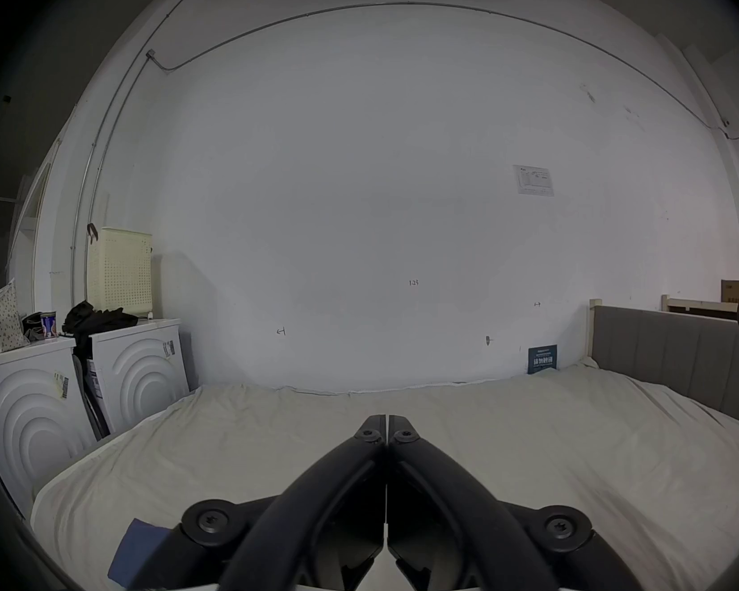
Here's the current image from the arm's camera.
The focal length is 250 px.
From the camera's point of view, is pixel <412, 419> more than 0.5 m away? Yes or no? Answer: Yes.
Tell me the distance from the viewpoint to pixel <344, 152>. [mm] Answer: 1143 mm.
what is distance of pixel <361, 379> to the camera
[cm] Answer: 115.5 cm.
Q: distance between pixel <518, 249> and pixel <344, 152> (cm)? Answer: 97.3 cm.
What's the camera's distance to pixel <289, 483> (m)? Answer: 0.464 m.
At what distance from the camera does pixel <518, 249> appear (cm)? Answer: 107.1 cm.
